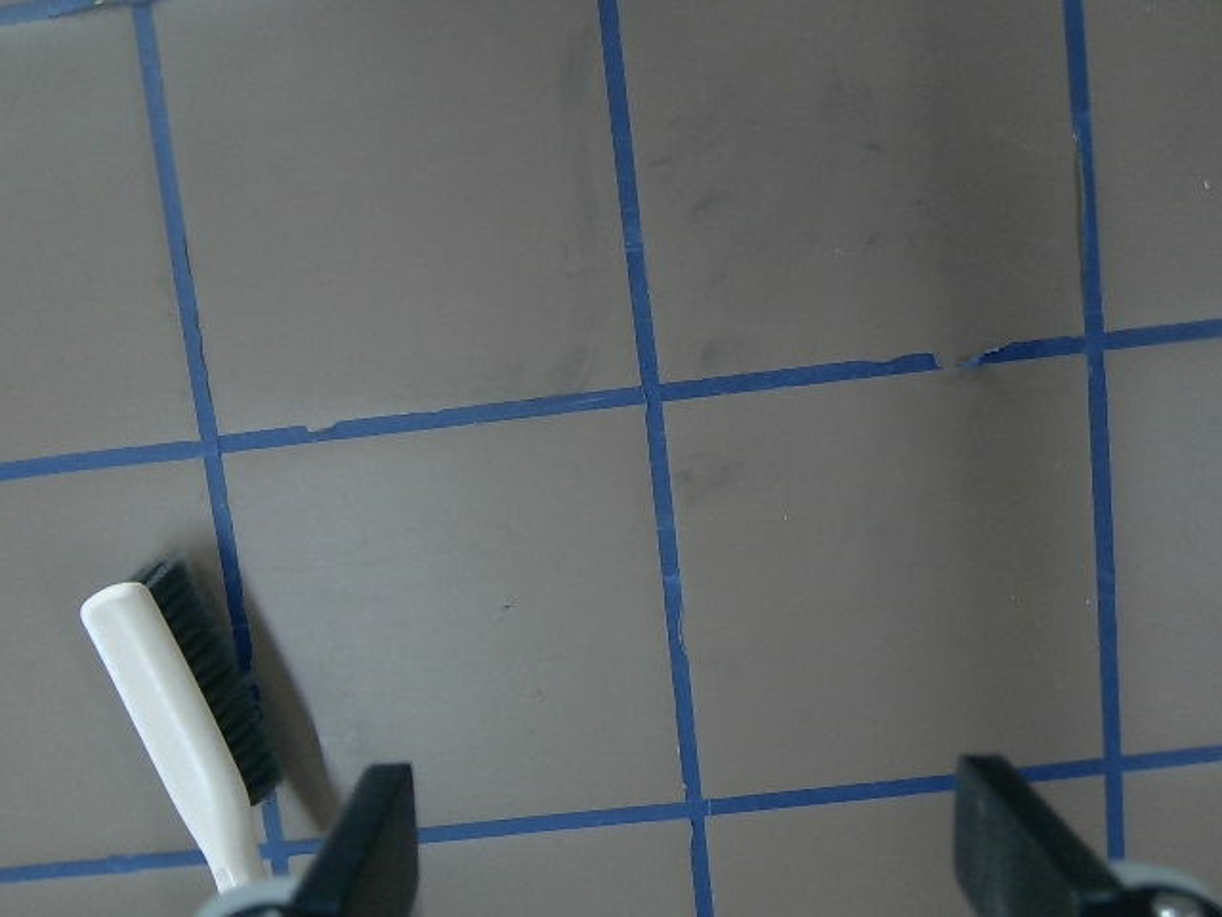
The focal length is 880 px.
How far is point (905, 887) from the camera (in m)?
0.509
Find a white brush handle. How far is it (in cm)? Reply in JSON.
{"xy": [149, 673], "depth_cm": 44.3}
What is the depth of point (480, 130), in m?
0.459
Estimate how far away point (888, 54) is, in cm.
45.1
